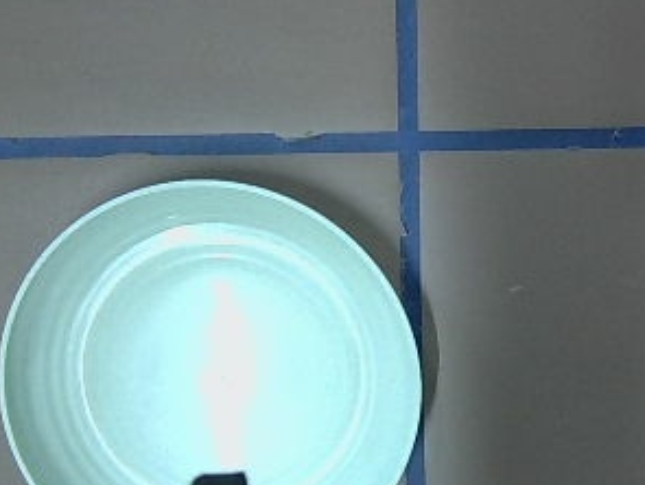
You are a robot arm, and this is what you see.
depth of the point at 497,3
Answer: 475 millimeters
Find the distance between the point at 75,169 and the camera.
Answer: 513 millimeters
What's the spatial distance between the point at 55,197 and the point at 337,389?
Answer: 163 millimeters
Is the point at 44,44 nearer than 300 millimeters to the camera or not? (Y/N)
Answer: N
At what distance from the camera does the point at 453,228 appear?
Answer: 493 millimeters
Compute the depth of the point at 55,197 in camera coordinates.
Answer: 516 millimeters
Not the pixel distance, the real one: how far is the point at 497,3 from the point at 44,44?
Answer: 213 millimeters
